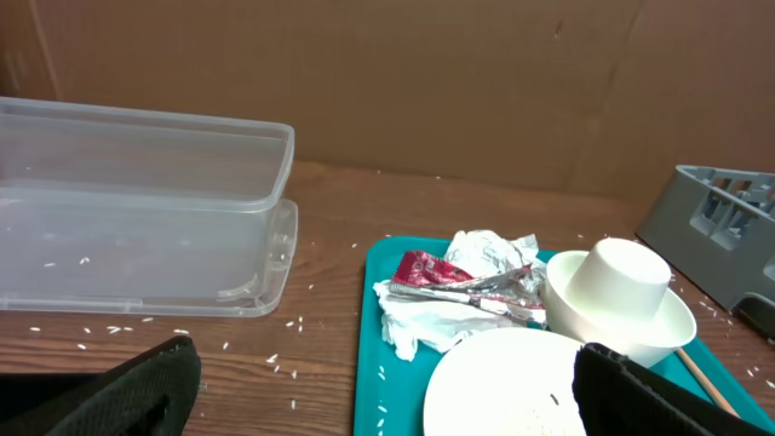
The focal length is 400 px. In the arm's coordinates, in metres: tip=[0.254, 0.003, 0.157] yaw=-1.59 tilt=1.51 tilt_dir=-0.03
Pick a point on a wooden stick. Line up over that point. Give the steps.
Wooden stick: at (706, 385)
Going straight down, the gripper lands: below the image
Gap right in the image ≈ 0.285 m
Gap up in the image ≈ 0.144 m
Image right, in the arm's axes = (cos(yaw), sin(yaw)) = (cos(-1.59), sin(-1.59)) = (-0.019, -1.000)
Image up, in the arm's axes = (-sin(yaw), cos(yaw)) = (1.000, -0.019)
Move = gap right × image right + gap up × image up = 0.285 × (-0.019, -1.000) + 0.144 × (1.000, -0.019) = (0.139, -0.288) m
Target = tip + move = (0.254, 0.003) + (0.139, -0.288) = (0.393, -0.285) m
Length of the move = √(0.139² + (-0.288)²) = 0.320 m
Lined up to begin with (within 0.02 m)? 0.320 ≥ 0.02, so no
